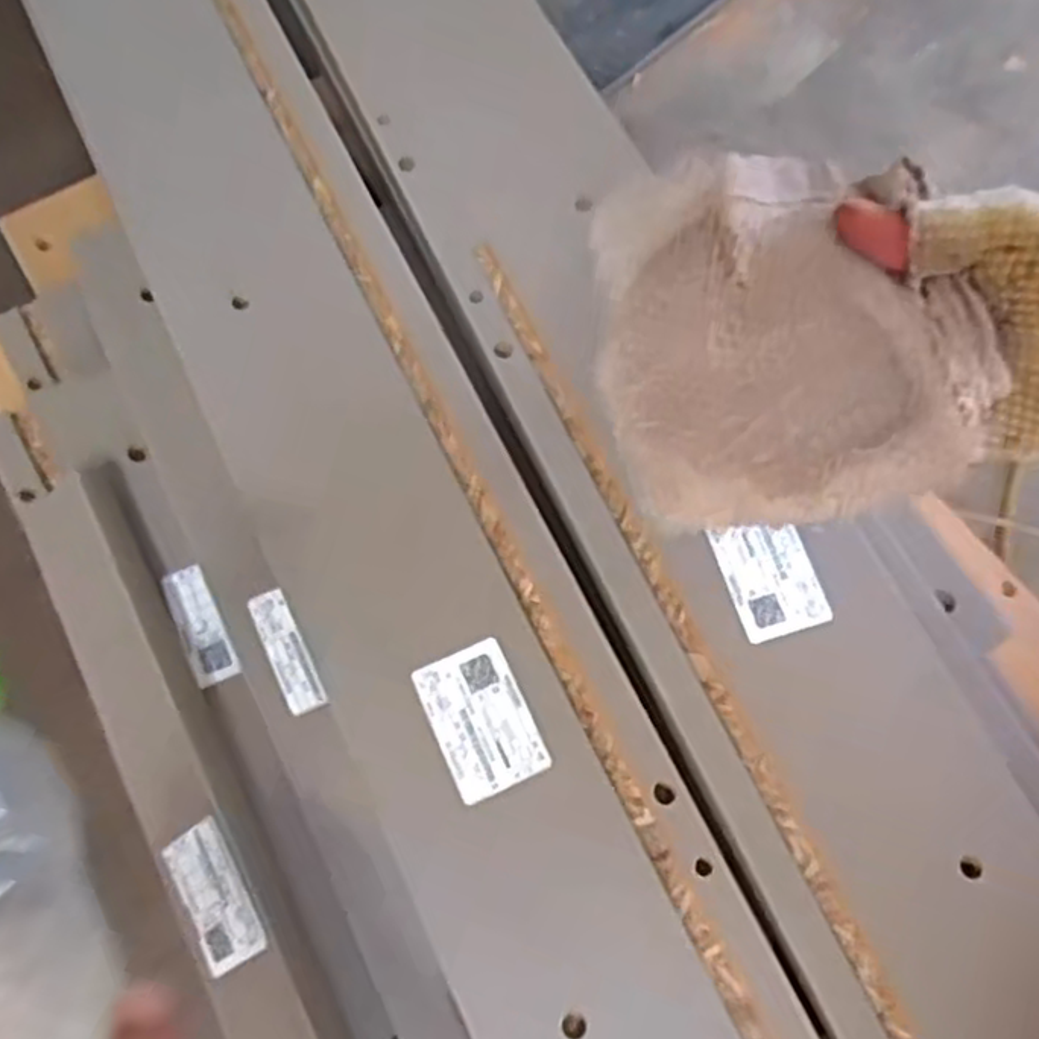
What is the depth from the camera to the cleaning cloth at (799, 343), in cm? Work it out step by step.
Edge pixels: (595, 370), (1009, 372)
Physical span across the view: about 16.2 cm
Apparent span = sqrt((1009 - 595)^2 + (372 - 370)^2) = 414 px
Focal length: about 1010 px
Distance from the camera = focal length * physical span / apparent span = 1010 * 16.2 / 414 = 39.5 cm
